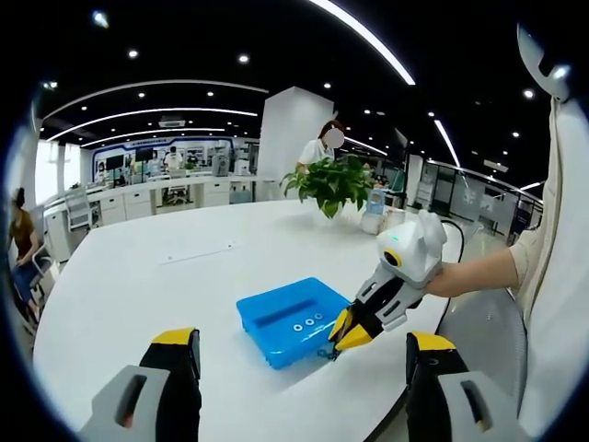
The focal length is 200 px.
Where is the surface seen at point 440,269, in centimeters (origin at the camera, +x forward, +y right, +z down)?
(20.9, 17.6, 4.1)

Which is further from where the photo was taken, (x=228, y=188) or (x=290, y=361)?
(x=228, y=188)

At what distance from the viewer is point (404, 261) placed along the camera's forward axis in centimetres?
19.2

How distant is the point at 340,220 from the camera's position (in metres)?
1.01

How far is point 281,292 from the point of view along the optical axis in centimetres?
33.4

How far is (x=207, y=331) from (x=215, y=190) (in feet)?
8.02

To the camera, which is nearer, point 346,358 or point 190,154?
point 346,358

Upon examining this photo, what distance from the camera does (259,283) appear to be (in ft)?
1.41

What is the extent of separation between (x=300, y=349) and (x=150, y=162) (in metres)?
5.36

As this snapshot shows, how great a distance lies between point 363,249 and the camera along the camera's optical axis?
68.5 cm

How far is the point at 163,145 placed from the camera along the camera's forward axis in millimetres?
4053

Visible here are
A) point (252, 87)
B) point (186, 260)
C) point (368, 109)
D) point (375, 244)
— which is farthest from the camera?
point (368, 109)

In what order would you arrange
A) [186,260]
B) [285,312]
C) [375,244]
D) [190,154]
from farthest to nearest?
[190,154], [375,244], [186,260], [285,312]

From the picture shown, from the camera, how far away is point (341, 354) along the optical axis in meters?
0.27

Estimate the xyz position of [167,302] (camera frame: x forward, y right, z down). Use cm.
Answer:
(30.8, -28.1, 13.1)

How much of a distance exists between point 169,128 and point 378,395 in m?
5.76

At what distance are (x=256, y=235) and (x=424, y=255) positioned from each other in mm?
602

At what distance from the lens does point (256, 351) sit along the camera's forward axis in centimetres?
25.7

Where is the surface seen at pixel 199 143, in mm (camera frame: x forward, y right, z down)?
(4583, -3110, -2767)

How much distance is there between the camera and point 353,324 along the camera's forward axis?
23.2cm

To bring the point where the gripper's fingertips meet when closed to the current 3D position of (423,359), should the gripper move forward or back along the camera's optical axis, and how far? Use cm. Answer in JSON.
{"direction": "back", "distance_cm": 5.1}

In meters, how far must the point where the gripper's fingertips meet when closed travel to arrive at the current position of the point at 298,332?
0.21

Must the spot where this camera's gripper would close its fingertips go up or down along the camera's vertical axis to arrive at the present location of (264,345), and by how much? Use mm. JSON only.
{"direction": "down", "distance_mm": 79}

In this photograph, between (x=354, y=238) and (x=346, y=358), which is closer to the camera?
(x=346, y=358)

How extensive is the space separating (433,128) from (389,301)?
470.3cm

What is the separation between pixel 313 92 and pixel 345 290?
10.814 ft

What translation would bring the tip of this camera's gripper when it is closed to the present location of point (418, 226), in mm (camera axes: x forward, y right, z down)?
(79, 124, -72)
